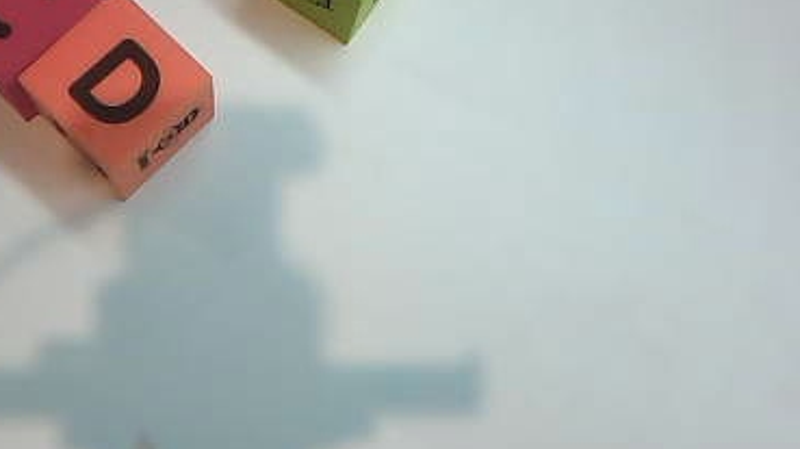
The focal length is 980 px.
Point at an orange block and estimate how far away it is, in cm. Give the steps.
Pixel: (128, 96)
Endpoints: (70, 140), (174, 41)
Size in pixels = √((174 − 70)² + (140 − 41)²) = 144 px
Actual size ≈ 5.2 cm
Depth = focal length × actual size / size in pixels = 980 × 5.2 / 144 = 35.4 cm
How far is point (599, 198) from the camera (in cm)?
40.4
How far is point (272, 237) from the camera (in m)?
0.394
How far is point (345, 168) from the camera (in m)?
0.403
